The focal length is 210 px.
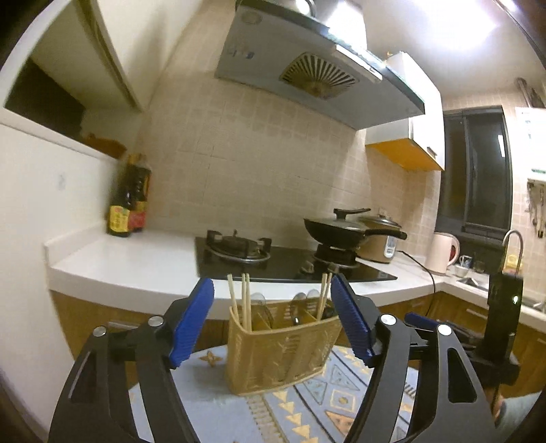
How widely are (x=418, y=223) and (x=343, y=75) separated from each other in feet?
3.709

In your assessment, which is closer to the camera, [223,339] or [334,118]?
[223,339]

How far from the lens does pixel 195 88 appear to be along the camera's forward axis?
763 mm

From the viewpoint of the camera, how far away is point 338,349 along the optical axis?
0.398 meters

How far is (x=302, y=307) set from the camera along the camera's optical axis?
1.127 ft

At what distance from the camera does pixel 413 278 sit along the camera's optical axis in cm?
74.5

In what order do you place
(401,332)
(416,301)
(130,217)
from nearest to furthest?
(401,332) < (130,217) < (416,301)

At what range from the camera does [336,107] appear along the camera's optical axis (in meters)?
0.947

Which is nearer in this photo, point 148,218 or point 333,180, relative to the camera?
point 148,218

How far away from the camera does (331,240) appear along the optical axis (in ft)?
2.562

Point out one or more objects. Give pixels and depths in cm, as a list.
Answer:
- kettle (443,252): 88.1 cm
- patterned blue cloth (307,402): 24.3 cm
- tan perforated utensil basket (279,348): 24.7 cm
- white counter (137,262): 40.4 cm

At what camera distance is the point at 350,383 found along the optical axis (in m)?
0.290

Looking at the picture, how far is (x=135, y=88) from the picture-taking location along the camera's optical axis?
1.620ft

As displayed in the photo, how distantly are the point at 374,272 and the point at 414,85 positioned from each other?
117.6 centimetres

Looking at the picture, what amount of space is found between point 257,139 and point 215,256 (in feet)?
1.978

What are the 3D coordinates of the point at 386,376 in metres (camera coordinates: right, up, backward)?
(0.034, -0.045, -0.044)

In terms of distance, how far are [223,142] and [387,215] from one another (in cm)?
115.8

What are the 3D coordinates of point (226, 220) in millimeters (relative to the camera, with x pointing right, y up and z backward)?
(-211, 24, -925)
